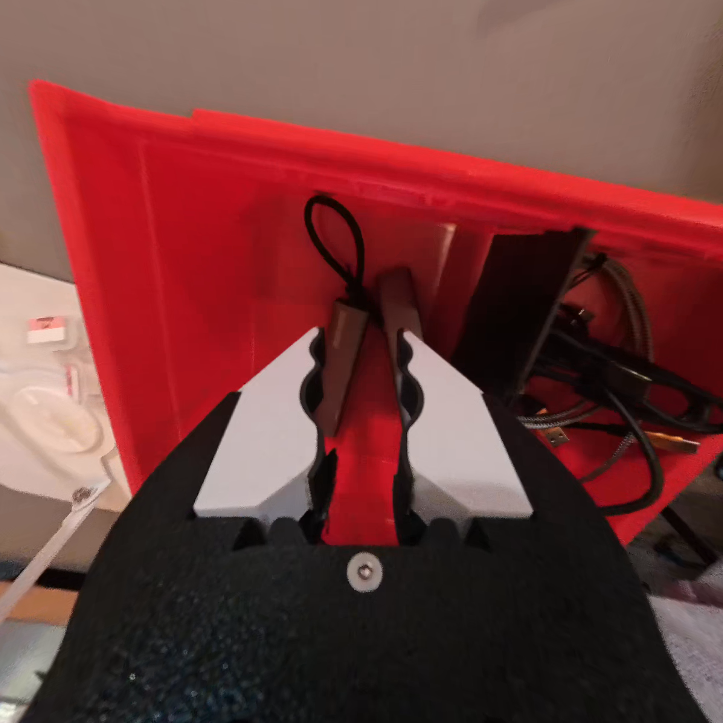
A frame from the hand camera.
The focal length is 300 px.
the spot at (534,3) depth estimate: 5.0 inches
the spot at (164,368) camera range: 4.9 inches
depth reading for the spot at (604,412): 8.1 inches
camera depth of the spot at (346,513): 8.3 inches
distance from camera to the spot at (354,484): 9.0 inches
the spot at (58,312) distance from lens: 7.8 inches
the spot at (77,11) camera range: 5.3 inches
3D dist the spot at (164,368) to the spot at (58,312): 5.6 inches
